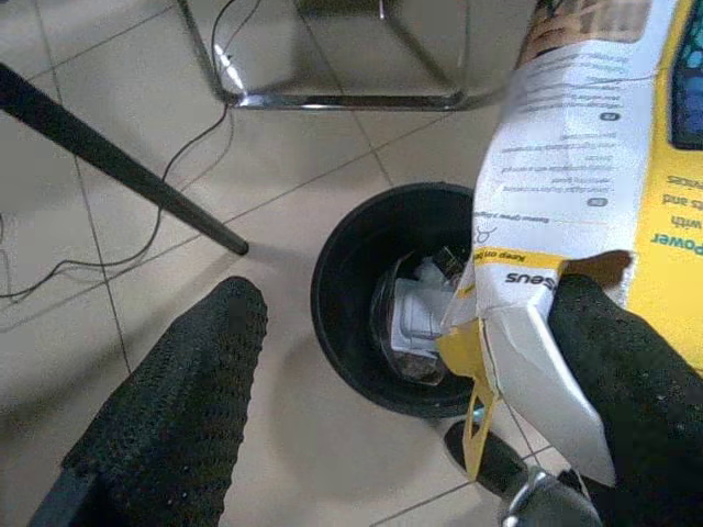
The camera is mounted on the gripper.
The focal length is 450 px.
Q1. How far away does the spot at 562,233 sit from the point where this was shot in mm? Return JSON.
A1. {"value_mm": 95}

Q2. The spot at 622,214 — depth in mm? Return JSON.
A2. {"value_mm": 95}

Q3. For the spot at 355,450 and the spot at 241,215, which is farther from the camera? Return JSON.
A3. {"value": "spot at 241,215"}

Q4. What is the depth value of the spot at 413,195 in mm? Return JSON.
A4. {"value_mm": 508}

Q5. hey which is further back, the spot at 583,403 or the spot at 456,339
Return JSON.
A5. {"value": "spot at 456,339"}

